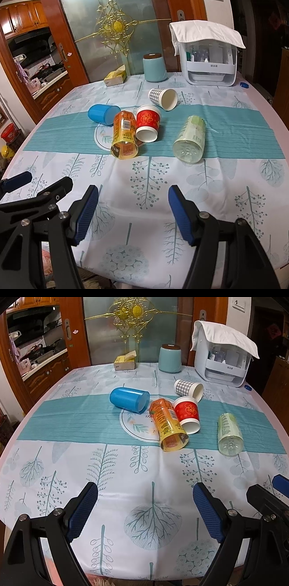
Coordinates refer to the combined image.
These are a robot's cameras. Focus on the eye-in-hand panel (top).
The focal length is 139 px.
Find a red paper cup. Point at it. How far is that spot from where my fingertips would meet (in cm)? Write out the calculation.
Where the fingertips would meet: at (134, 189), depth ≈ 12.9 cm
Red paper cup: at (148, 123), depth ≈ 32.6 cm
Ahead = object depth − fingertip depth = 32.6 − 12.9 = 19.7 cm
Right of the fingertips ≈ 3.5 cm
Down from the fingertips ≈ -10.3 cm
Total distance = √(ahead² + right² + down²) = √(19.7² + 3.5² + (-10.3)²) = 22.5 cm
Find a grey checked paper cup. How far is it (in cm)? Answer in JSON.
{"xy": [163, 98], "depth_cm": 40.3}
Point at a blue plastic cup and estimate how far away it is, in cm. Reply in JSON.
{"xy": [102, 114], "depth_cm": 40.4}
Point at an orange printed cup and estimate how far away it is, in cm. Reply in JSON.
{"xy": [124, 134], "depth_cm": 30.8}
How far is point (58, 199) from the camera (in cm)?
11.8
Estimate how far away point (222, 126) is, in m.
0.337
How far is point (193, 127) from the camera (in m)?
0.274
